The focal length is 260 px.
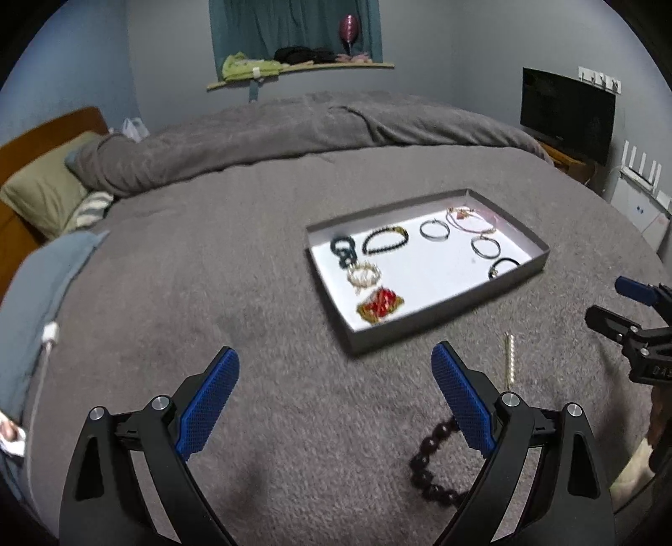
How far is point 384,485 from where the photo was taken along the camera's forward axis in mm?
137

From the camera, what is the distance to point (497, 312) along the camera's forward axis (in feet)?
0.792

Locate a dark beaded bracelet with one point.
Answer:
(433,466)

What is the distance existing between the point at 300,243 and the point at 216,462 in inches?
11.84

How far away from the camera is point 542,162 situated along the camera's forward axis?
62.5 cm

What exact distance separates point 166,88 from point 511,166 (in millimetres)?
2435

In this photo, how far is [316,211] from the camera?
0.437 m

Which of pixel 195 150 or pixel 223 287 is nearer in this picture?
pixel 223 287

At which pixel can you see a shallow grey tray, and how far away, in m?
(445, 313), 0.239 m

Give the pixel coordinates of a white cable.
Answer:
(48, 336)

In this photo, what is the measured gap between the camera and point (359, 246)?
1.166 feet

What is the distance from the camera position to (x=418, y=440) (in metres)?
0.163

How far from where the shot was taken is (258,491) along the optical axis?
0.137 metres

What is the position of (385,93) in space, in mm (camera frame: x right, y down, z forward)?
(268, -993, 1117)

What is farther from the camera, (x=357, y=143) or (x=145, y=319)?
(x=357, y=143)

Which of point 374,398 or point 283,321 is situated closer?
point 374,398

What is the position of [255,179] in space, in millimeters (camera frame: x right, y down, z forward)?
(-199, -244, 588)

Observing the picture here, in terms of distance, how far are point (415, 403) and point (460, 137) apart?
838 millimetres

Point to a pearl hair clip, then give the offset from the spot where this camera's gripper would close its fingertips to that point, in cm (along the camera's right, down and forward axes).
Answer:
[509,357], offset (16.6, 4.1, 6.7)

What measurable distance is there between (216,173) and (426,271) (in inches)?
25.83

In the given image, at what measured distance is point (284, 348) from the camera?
246 mm
